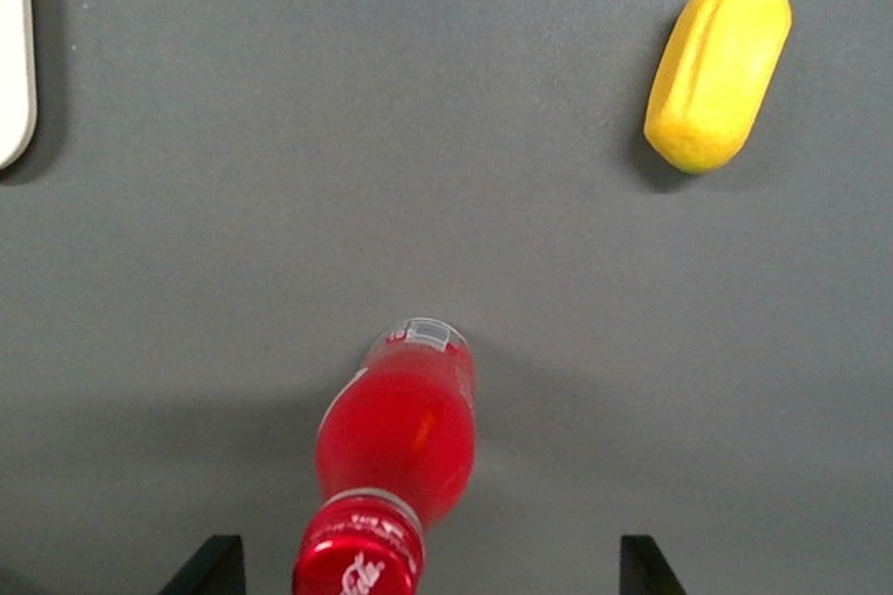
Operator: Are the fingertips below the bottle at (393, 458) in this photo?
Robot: Yes.
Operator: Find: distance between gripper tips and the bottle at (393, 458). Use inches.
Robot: Estimated at 1 in.
